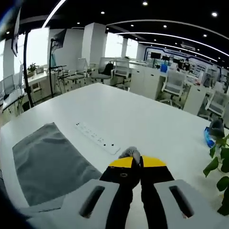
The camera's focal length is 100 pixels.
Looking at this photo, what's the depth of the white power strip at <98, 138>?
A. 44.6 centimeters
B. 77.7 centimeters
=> A. 44.6 centimeters
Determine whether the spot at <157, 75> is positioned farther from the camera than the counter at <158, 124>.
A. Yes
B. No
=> A. Yes
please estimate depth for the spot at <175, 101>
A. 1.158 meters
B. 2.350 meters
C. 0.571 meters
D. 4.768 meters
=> B. 2.350 meters
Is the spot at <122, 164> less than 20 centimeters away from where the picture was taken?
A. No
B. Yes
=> B. Yes
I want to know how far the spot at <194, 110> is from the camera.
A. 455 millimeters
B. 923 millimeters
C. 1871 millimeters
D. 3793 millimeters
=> C. 1871 millimeters
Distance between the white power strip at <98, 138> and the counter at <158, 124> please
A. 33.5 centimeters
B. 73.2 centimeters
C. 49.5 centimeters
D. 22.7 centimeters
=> A. 33.5 centimeters
